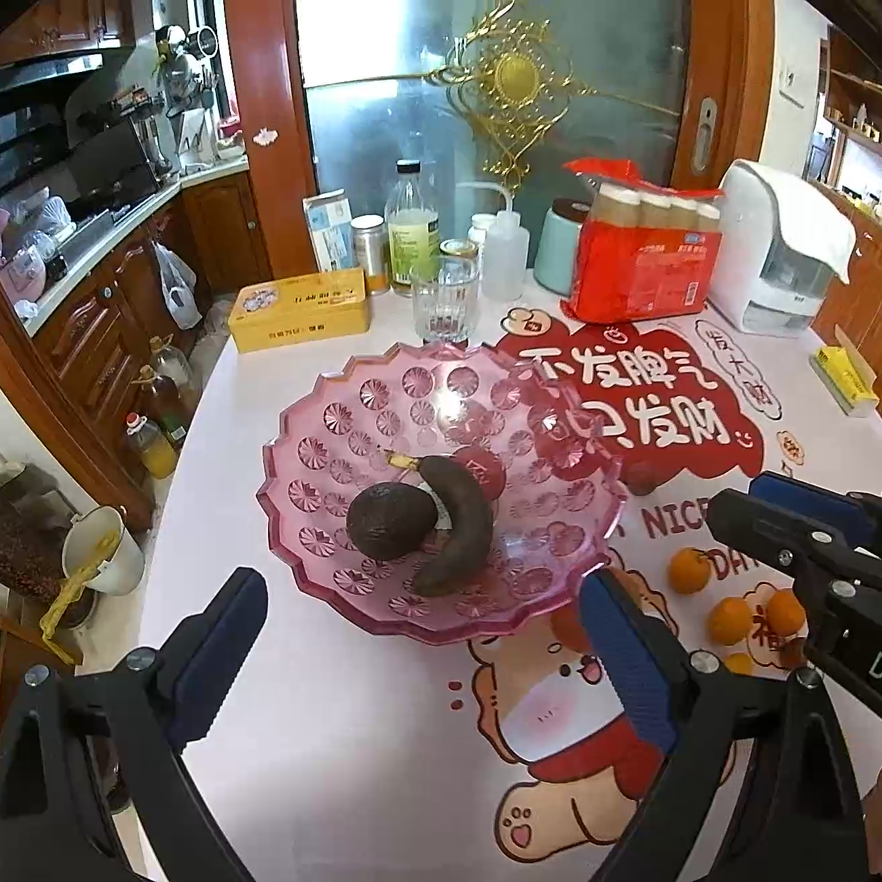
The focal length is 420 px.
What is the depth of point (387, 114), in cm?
45.0
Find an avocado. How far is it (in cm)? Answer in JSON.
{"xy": [387, 520], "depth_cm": 28.3}
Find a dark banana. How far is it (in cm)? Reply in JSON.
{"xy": [462, 523], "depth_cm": 31.1}
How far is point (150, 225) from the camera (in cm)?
124.8
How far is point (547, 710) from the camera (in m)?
0.252
